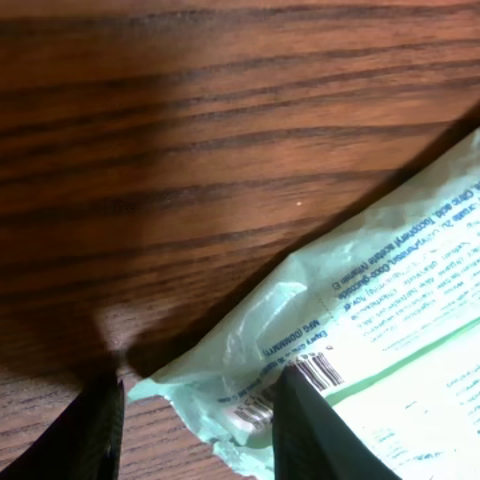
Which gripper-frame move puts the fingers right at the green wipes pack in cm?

4.6 cm right, then 1.8 cm up, then 0.7 cm forward

